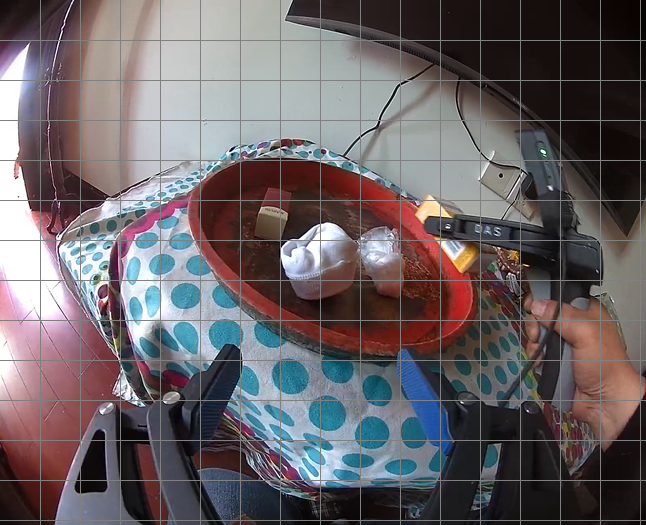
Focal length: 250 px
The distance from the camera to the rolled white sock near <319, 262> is 18.3 cm.
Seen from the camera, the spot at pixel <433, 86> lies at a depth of 36.2 cm.
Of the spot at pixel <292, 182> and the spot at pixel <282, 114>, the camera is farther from the spot at pixel <282, 114>.
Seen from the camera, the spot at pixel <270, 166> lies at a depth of 32.2 cm.
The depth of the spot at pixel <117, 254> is 18.9 cm.
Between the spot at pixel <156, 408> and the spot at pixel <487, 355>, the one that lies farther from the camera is the spot at pixel <487, 355>.
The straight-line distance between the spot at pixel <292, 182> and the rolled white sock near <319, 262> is 22.0 cm.
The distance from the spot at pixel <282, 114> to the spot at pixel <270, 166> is 30.8 cm.
